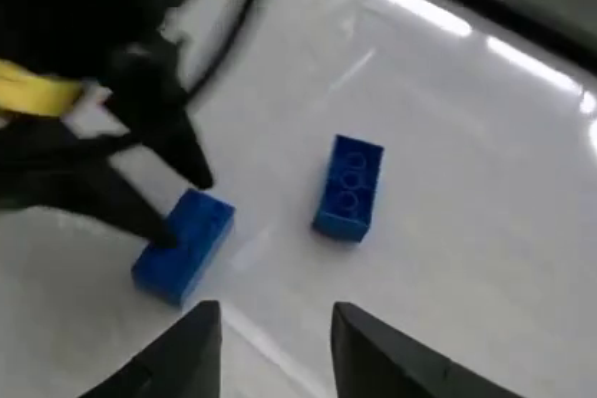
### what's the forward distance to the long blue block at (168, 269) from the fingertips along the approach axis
14 cm.

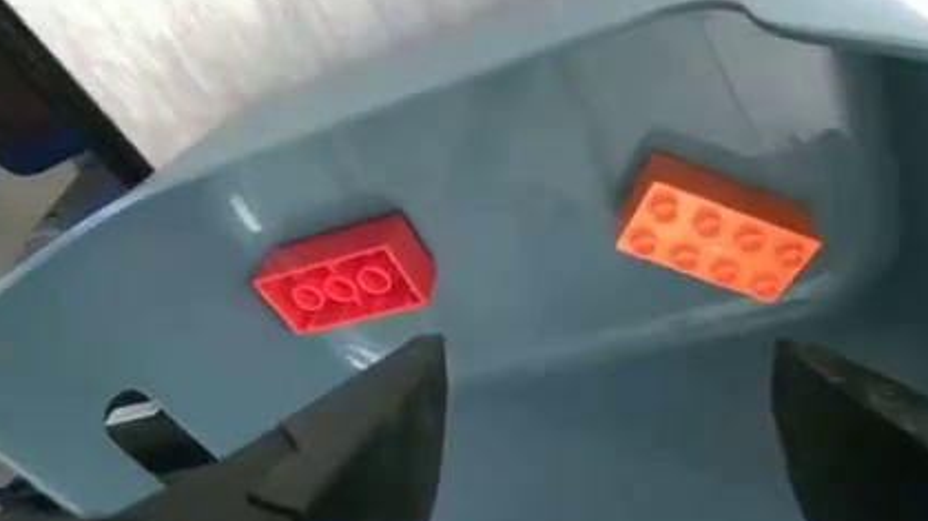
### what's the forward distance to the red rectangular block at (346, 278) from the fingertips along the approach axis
16 cm.

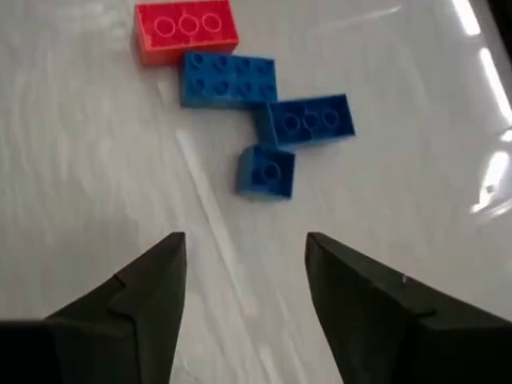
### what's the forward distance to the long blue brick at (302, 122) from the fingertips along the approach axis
15 cm.

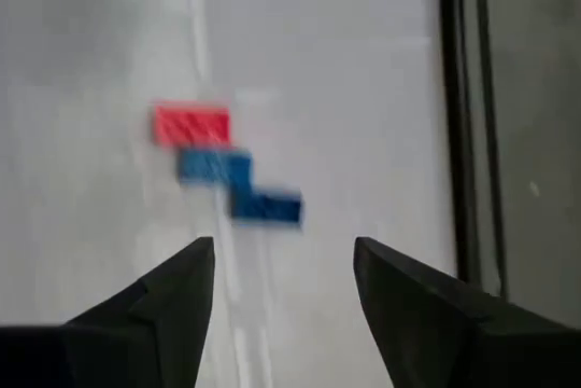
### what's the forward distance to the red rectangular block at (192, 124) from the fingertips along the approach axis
21 cm.

